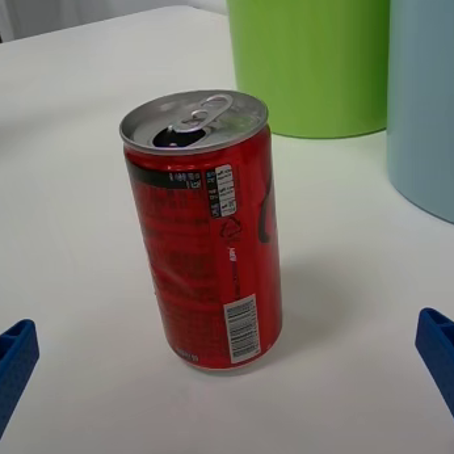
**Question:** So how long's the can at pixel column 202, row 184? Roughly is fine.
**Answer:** around 11 centimeters

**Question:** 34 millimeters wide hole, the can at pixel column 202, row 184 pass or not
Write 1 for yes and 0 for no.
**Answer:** 0

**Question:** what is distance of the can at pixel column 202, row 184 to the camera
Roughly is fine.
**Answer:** around 16 centimeters

